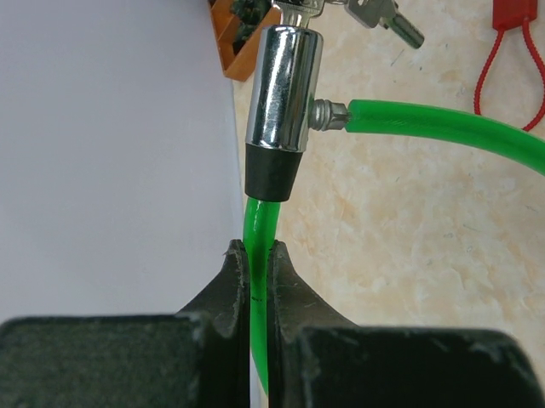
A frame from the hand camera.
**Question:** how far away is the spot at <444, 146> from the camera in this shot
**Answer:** Approximately 16.1 in.

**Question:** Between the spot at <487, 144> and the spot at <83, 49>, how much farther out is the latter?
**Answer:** Something like 19.1 in.

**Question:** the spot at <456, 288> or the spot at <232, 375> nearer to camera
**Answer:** The spot at <232, 375> is closer to the camera.

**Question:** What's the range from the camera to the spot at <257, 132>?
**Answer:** About 4.8 in from the camera.

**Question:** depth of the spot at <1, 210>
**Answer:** Approximately 20.2 in.

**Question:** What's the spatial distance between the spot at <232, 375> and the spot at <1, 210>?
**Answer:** About 23.7 in.

